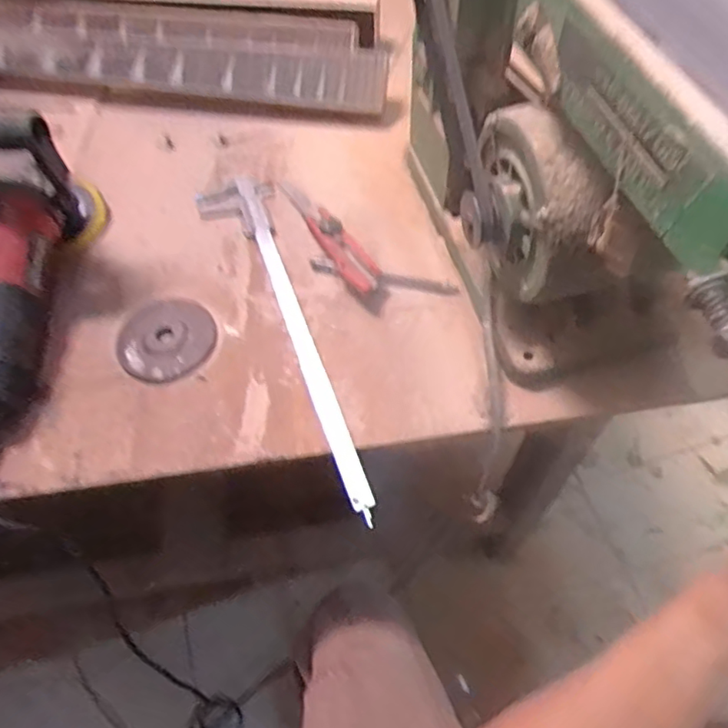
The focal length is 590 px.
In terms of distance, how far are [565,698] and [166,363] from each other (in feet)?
1.286

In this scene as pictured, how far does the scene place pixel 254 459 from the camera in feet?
1.583

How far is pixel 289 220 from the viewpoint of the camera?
608mm

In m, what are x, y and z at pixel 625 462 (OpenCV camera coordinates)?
(0.533, 0.201, 1.199)

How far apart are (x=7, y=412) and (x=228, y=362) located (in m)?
0.186

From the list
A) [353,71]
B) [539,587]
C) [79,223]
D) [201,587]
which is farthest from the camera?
[539,587]

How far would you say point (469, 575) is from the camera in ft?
3.620

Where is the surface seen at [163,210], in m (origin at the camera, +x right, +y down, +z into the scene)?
(-0.217, -0.167, 0.636)

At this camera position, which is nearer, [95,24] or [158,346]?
[158,346]

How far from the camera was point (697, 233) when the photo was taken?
27.6cm

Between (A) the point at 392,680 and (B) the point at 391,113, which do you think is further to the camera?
(B) the point at 391,113

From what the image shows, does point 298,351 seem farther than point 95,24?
No

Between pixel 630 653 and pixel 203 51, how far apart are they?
2.350ft

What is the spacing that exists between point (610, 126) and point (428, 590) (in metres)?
0.945

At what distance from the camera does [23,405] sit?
1.637ft

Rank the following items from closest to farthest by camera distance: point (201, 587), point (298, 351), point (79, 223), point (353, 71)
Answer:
point (298, 351)
point (79, 223)
point (353, 71)
point (201, 587)

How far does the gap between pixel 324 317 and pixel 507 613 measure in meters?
0.830

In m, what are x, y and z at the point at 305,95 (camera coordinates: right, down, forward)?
(-0.068, -0.310, 0.679)

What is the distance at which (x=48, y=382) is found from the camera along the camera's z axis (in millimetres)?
513

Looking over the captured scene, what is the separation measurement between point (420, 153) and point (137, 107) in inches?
14.53

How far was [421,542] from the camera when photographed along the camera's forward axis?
107.0 centimetres

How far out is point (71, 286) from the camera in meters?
0.564

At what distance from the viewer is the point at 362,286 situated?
545mm
